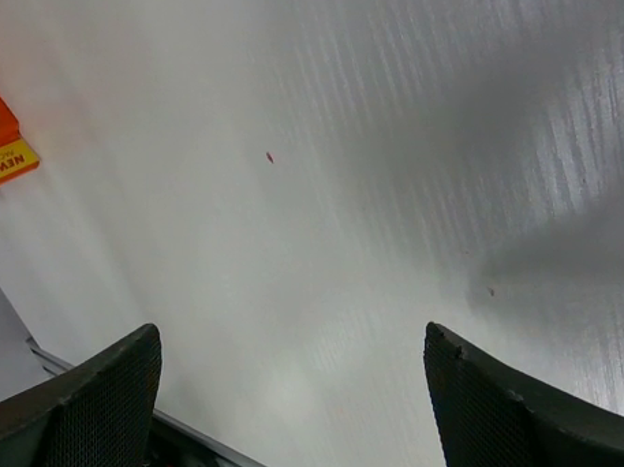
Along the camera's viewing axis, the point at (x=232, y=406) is 31.9 centimetres out.
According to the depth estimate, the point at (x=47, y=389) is 9.4 centimetres from the camera.
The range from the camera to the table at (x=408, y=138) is 14.0 centimetres.
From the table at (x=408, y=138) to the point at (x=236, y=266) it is 11.3 centimetres.
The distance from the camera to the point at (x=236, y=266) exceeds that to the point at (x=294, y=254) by 3.2 centimetres.
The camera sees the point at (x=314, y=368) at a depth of 23.0 centimetres.
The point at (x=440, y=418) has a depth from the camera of 12.9 centimetres.
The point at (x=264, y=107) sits 16.9 centimetres from the camera.
